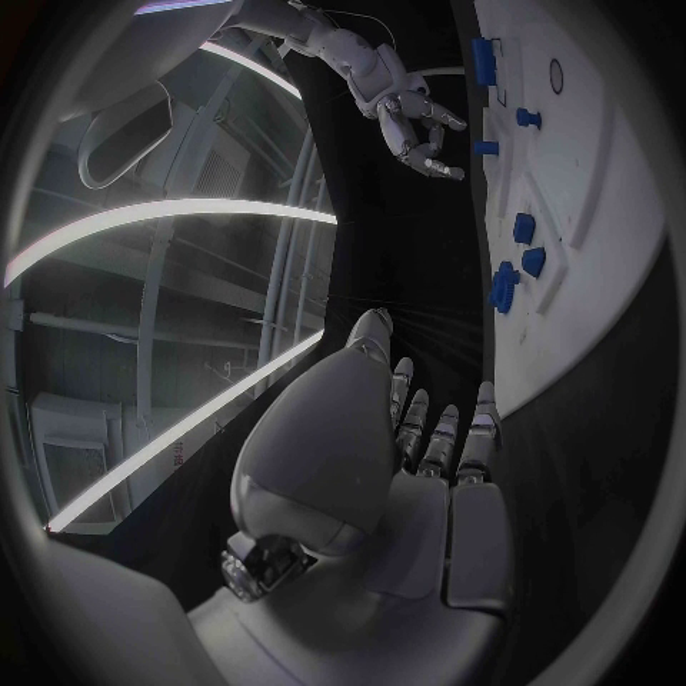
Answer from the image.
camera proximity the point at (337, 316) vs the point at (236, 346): the point at (337, 316)
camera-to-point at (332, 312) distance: 1.67 meters
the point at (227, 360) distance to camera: 2.14 meters
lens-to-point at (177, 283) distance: 1.47 meters
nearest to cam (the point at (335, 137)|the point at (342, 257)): the point at (335, 137)
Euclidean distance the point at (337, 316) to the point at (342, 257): 0.43 meters
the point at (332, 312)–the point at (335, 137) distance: 1.11 meters
